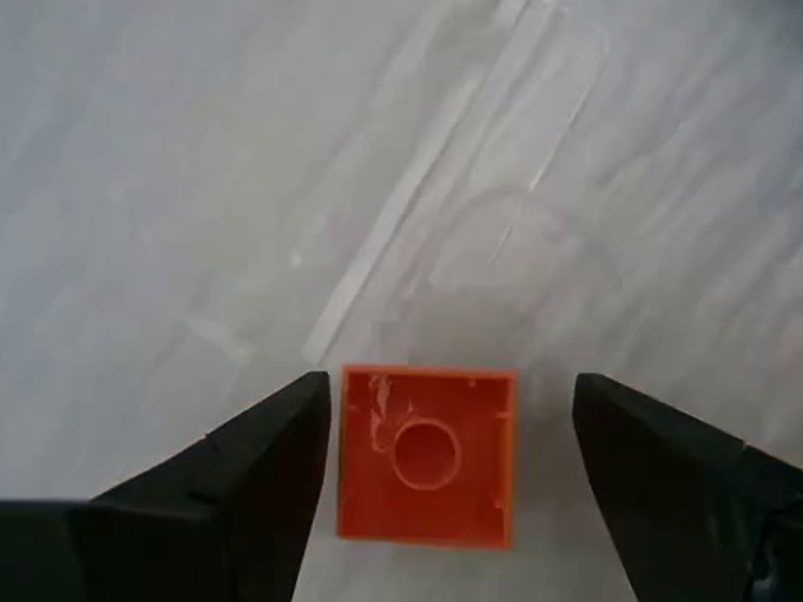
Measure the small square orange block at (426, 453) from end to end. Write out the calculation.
Physical span ≈ 3.1 cm
Edge pixels: (423, 542), (430, 368)
Span in the image = √((430 - 423)² + (542 - 368)²) = 174 px
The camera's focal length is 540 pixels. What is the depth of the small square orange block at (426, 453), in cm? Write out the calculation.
Distance from the camera = focal length × physical span / span in the image = 540 × 3.1 / 174 = 9.6 cm
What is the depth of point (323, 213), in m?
0.130
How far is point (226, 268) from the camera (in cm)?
13.1
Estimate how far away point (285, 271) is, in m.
0.130
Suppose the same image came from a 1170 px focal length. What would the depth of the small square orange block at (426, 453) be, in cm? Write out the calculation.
Distance from the camera = focal length × physical span / span in the image = 1170 × 3.1 / 174 = 20.8 cm
